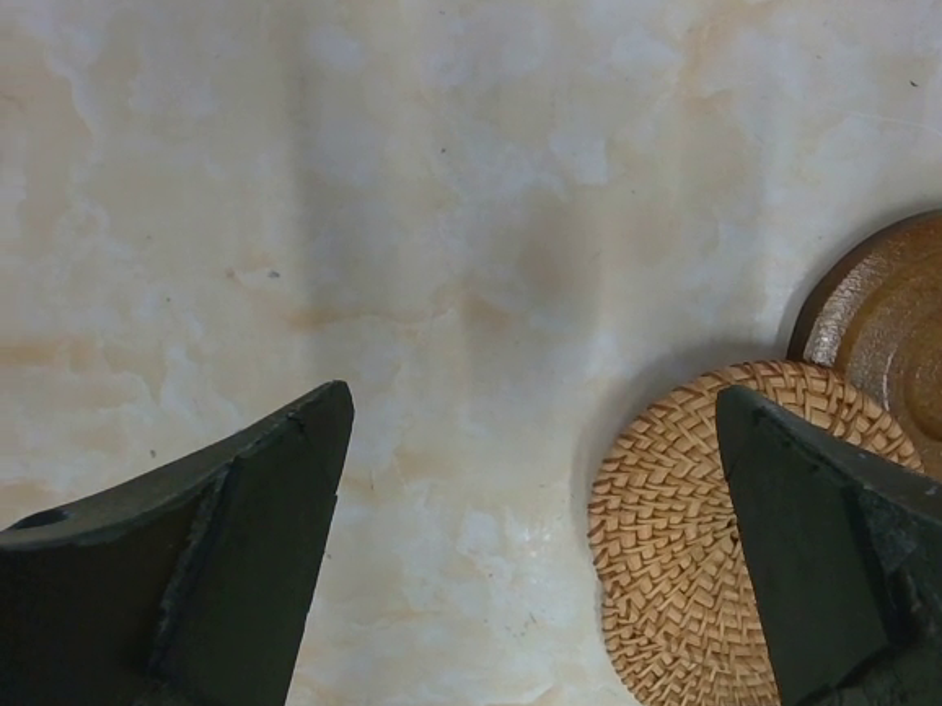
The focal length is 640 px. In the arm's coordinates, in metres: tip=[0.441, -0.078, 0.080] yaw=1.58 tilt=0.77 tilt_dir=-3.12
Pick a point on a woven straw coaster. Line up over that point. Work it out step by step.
Woven straw coaster: at (686, 646)
Where the gripper would land: (540, 360)
Error right in the image ≈ 0.048 m
Error up in the image ≈ -0.097 m
Image right, in the arm's axes = (cos(yaw), sin(yaw)) = (cos(1.58), sin(1.58)) = (-0.009, 1.000)
Image up, in the arm's axes = (-sin(yaw), cos(yaw)) = (-1.000, -0.009)
Move = error right · image right + error up · image up = 0.048 · (-0.009, 1.000) + (-0.097) · (-1.000, -0.009) = (0.097, 0.049) m
Goal = tip + move = (0.441, -0.078) + (0.097, 0.049) = (0.538, -0.029) m
Length of the move = √(0.097² + 0.049²) = 0.109 m
Lined up before moving (within 0.02 m)? 0.109 ≥ 0.02, so no
